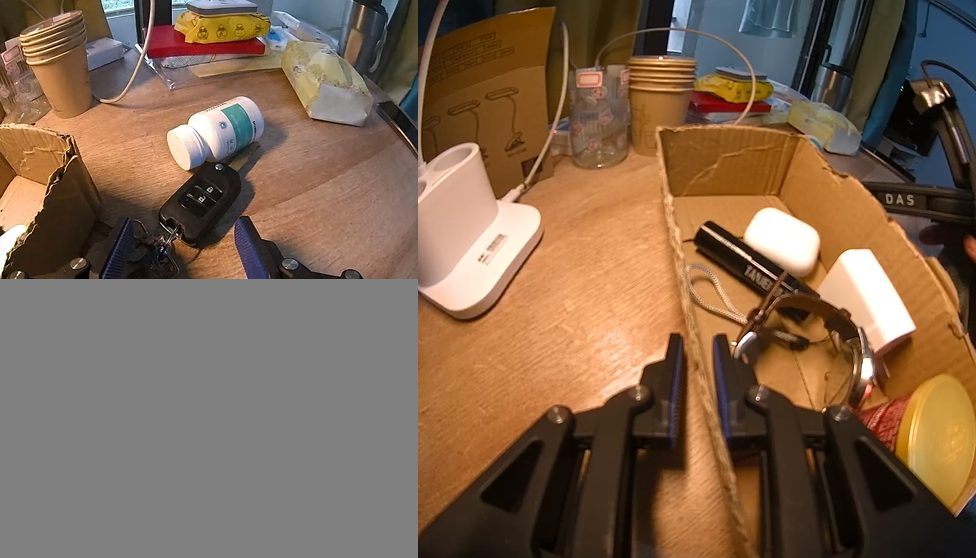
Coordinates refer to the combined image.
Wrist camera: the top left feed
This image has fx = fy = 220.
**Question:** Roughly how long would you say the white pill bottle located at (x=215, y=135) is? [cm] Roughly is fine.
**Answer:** 8 centimeters.

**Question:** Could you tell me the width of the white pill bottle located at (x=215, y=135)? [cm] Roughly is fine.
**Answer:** 4 centimeters.

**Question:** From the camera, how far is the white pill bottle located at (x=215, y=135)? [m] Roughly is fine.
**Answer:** 0.16 meters.

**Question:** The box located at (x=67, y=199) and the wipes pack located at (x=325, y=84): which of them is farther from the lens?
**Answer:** The wipes pack.

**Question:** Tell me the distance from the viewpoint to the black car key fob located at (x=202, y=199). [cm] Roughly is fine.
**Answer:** 15 centimeters.

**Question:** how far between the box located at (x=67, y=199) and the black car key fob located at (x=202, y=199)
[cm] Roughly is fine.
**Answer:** 9 centimeters.

